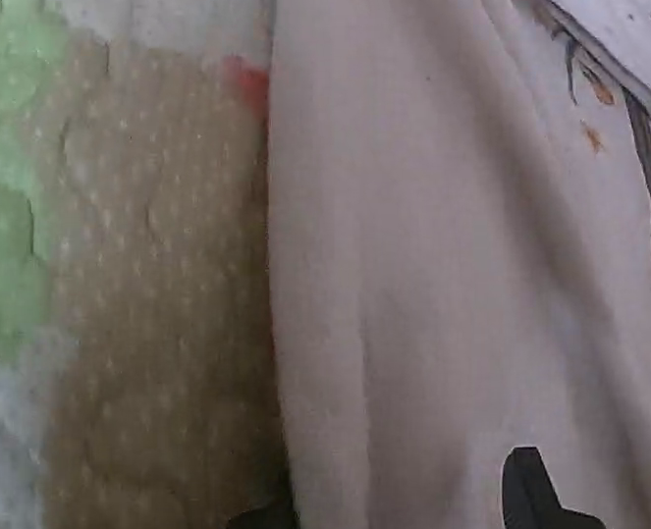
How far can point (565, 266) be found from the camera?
0.17 meters

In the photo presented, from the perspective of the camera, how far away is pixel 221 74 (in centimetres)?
14.7

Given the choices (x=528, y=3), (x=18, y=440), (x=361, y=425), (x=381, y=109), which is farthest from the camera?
(x=528, y=3)

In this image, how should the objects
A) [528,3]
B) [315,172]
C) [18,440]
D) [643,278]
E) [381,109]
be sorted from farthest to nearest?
[528,3] > [643,278] > [381,109] > [315,172] > [18,440]

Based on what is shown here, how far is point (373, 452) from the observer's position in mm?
117

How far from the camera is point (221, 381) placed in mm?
116

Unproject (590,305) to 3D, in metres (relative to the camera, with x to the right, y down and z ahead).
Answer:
(0.079, 0.012, 0.168)

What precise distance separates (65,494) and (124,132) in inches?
2.91

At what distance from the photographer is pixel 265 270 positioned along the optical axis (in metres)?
0.13

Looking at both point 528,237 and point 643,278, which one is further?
point 643,278

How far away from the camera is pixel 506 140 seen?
0.18 m

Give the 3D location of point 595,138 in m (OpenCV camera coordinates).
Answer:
(0.110, -0.054, 0.227)

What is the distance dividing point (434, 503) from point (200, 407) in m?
0.05

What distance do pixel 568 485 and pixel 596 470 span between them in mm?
13

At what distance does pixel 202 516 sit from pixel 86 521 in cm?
2.2

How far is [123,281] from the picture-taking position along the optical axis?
0.367 ft

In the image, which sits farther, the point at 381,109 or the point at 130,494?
the point at 381,109

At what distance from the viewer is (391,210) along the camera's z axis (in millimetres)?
148

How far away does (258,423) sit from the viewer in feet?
0.38

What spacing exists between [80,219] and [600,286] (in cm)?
14.7

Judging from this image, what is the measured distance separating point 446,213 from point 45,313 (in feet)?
0.34

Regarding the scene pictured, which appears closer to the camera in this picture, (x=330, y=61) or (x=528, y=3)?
(x=330, y=61)

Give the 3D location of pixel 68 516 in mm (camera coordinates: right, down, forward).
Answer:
(-46, 42, 92)
